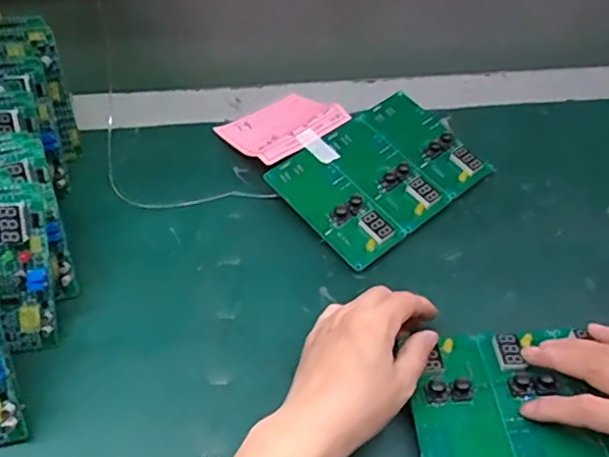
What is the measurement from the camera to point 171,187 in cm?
47.5

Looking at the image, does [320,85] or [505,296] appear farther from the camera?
[320,85]

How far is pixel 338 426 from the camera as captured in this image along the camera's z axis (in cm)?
29.3

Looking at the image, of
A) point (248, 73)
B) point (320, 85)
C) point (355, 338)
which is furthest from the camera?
point (248, 73)

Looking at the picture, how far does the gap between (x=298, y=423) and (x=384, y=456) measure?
6.4 cm

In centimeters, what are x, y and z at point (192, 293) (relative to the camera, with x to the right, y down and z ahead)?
(-7.7, 4.5, 41.1)

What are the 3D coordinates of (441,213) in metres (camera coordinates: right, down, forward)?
(0.103, -0.011, 0.447)

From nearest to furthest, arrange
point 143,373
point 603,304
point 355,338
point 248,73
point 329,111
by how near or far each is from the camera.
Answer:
point 355,338
point 143,373
point 603,304
point 329,111
point 248,73

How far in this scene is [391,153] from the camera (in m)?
0.469

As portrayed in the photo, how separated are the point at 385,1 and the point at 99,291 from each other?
0.712 meters

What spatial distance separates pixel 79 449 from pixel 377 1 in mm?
803

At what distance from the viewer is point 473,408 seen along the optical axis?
340 mm

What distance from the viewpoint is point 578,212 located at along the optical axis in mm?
446

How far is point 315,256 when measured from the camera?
426 millimetres

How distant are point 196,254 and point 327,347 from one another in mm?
151

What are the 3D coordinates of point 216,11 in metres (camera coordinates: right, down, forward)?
(-0.097, -0.240, 0.663)

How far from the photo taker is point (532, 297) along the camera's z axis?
0.416 meters

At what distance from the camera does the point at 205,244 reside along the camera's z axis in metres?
0.438

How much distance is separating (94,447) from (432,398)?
7.72 inches

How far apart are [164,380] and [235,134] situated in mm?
214

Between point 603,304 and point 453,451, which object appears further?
point 603,304

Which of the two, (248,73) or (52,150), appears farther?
(248,73)

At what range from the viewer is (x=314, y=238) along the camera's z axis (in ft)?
1.415
